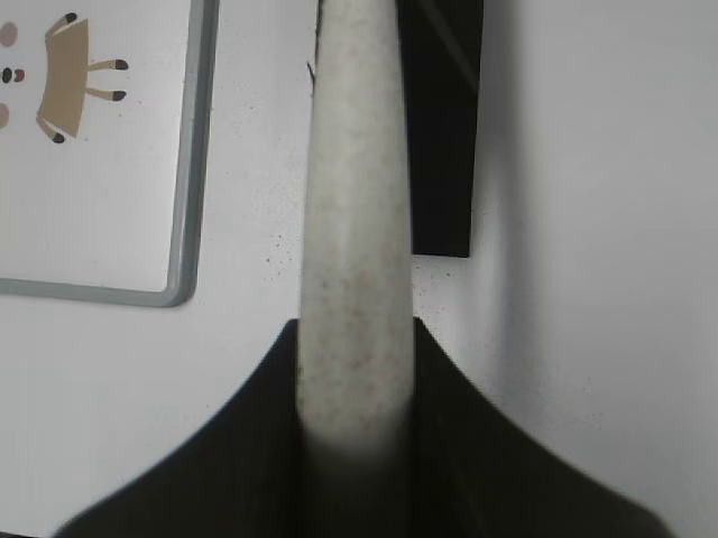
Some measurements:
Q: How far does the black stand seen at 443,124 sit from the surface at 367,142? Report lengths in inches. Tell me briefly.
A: The distance is about 6.7 inches.
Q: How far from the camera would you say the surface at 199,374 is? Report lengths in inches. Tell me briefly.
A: Around 10.8 inches.
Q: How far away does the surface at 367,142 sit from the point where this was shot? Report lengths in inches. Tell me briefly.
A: About 3.7 inches.
